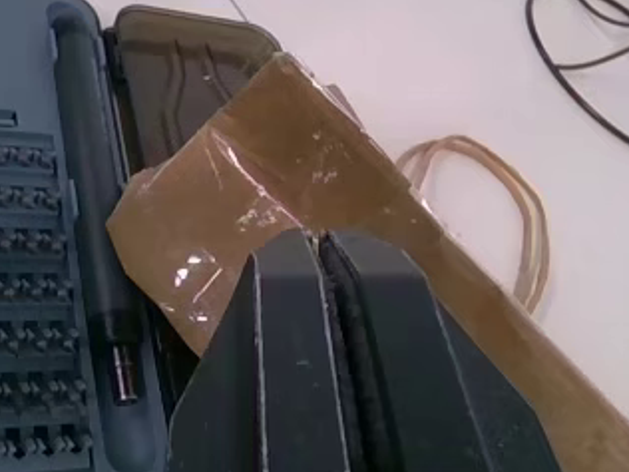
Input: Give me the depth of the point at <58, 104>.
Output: 26.4 centimeters
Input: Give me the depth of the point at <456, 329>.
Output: 7.5 centimeters
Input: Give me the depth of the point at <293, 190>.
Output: 18.0 centimeters
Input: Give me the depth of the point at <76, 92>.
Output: 26.3 centimeters
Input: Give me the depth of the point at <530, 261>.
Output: 40.8 centimeters
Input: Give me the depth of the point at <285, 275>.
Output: 7.9 centimeters
